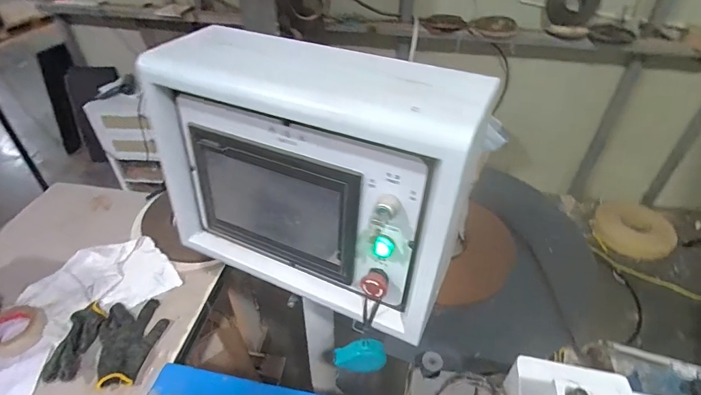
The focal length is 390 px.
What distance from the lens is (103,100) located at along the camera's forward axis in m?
2.233

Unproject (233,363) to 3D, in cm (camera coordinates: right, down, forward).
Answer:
(-41.3, 58.3, 137.0)

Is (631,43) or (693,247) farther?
(693,247)

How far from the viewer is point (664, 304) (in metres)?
1.920

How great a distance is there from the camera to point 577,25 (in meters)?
1.919

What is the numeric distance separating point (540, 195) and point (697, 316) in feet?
4.377

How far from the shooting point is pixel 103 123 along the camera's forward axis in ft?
7.761

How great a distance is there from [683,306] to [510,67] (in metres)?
1.427

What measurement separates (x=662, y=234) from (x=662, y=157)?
0.450 m

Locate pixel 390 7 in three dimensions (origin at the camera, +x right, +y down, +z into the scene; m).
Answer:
(0.214, -1.009, 2.082)

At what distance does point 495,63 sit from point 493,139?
400 mm

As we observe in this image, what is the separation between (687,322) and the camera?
1853 millimetres

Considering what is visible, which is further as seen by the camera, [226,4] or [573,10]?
[226,4]

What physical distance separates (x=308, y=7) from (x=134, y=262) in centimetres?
155.9

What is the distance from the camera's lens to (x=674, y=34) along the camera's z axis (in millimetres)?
1843

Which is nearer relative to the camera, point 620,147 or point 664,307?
point 664,307

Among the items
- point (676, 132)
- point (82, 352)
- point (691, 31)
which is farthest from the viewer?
point (676, 132)

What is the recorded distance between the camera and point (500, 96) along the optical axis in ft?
7.586

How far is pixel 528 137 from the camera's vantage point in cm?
242.2

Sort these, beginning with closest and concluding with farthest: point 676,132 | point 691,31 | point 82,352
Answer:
point 82,352
point 691,31
point 676,132

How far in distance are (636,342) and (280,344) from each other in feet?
5.548

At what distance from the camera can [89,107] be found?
2245 mm

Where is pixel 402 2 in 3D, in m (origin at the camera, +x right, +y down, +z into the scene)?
(0.273, -1.027, 2.069)
